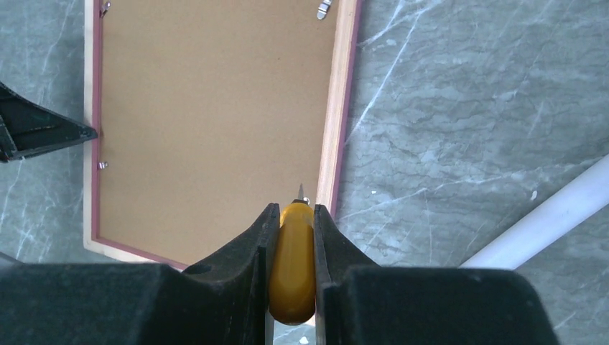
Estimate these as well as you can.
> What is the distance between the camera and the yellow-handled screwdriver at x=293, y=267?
About 0.101 m from the camera.
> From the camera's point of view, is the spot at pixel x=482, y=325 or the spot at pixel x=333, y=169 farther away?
Looks like the spot at pixel x=333, y=169.
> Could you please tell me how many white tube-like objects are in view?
Just one
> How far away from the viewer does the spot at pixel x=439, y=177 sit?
Depth: 0.275 m.
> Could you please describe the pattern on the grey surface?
White marble-like veins
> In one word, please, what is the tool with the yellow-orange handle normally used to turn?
Screws
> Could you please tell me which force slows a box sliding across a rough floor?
Friction
